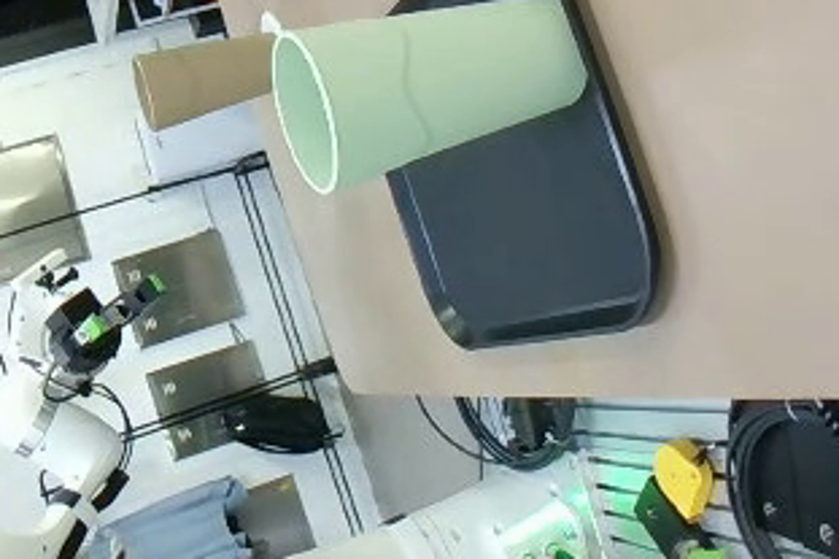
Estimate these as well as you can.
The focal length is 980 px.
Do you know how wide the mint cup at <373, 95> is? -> 2.9 in.
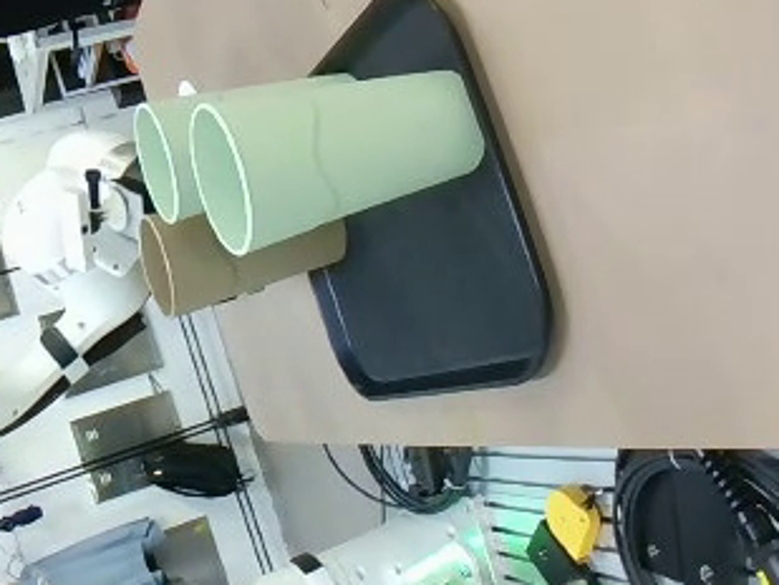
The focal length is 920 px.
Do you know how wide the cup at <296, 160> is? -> 2.8 in.
